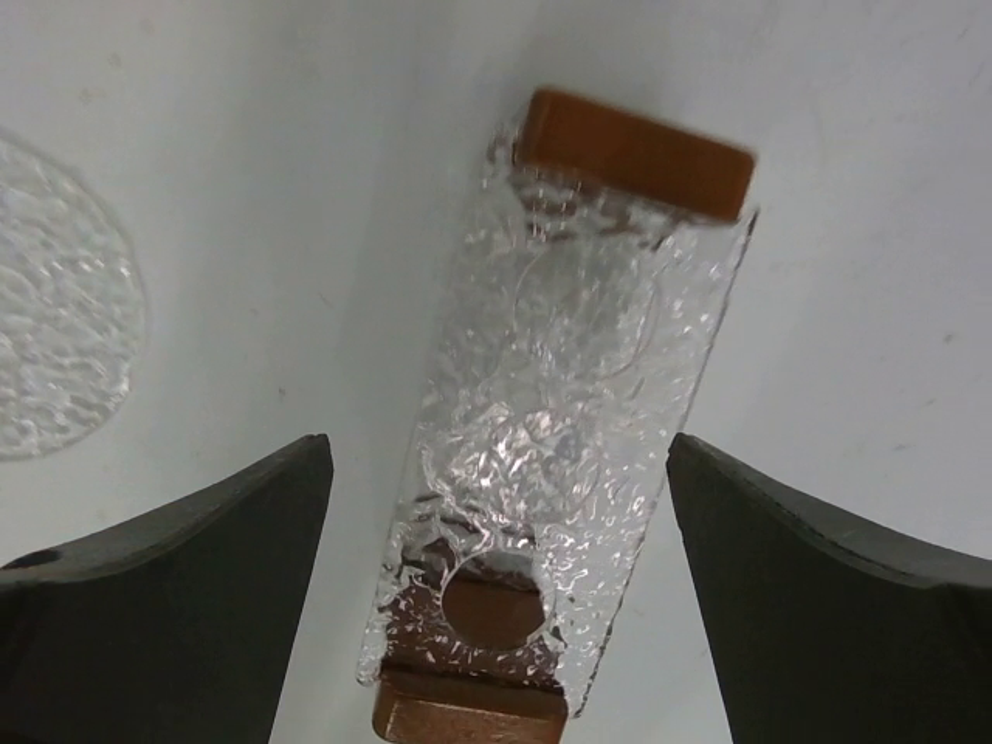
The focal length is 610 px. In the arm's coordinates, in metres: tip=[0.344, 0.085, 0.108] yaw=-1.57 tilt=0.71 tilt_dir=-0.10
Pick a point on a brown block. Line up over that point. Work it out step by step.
Brown block: at (580, 138)
Where the gripper would land: (481, 376)
Error right in the image ≈ 0.022 m
Error up in the image ≈ 0.075 m
Image right, in the arm's axes = (cos(yaw), sin(yaw)) = (cos(-1.57), sin(-1.57)) = (0.001, -1.000)
Image up, in the arm's axes = (-sin(yaw), cos(yaw)) = (1.000, 0.001)
Move = error right · image right + error up · image up = 0.022 · (0.001, -1.000) + 0.075 · (1.000, 0.001) = (0.075, -0.022) m
New position = tip + move = (0.344, 0.085) + (0.075, -0.022) = (0.419, 0.063) m
Distance to move = √(0.075² + (-0.022)²) = 0.078 m
Lined up to begin with (within 0.02 m)? 0.078 ≥ 0.02, so no
